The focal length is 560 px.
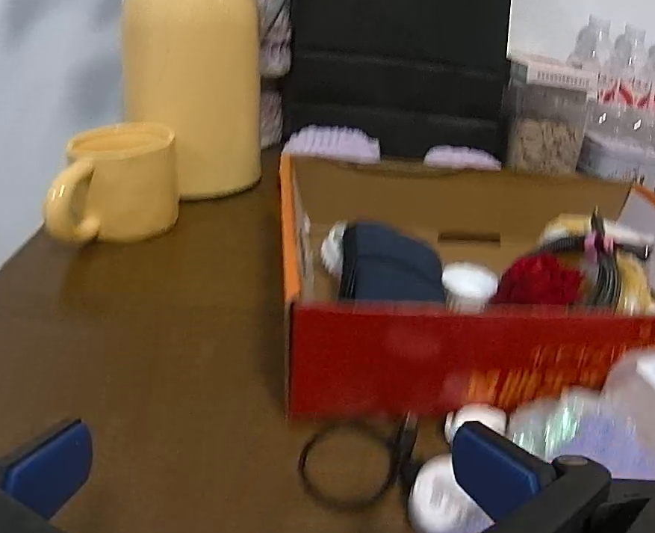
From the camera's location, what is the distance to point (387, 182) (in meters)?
0.451

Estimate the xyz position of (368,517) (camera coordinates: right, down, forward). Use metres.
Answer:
(0.020, 0.108, 0.224)

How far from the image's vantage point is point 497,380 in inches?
10.40

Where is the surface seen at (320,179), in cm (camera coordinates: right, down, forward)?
(-0.6, -7.0, 44.6)

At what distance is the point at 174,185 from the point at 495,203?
0.277 meters

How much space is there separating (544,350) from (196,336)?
0.204 metres

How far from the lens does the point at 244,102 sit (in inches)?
20.54

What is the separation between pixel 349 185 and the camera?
45.0cm

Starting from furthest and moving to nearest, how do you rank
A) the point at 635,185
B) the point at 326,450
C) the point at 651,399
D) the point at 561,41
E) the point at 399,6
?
the point at 561,41 → the point at 399,6 → the point at 635,185 → the point at 326,450 → the point at 651,399

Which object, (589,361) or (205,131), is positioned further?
(205,131)

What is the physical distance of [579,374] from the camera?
267 mm

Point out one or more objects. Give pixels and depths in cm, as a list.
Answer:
- navy pouch (387, 263): 34.0 cm
- red cardboard box (511, 352): 25.5 cm
- yellow jug (191, 60): 47.1 cm

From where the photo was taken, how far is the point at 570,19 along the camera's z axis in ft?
2.256

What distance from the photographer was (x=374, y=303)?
11.90 inches

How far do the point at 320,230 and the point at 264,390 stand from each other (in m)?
0.195

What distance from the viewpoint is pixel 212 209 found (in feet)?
1.660

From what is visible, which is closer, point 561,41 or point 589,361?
point 589,361

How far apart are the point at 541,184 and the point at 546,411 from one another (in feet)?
0.957
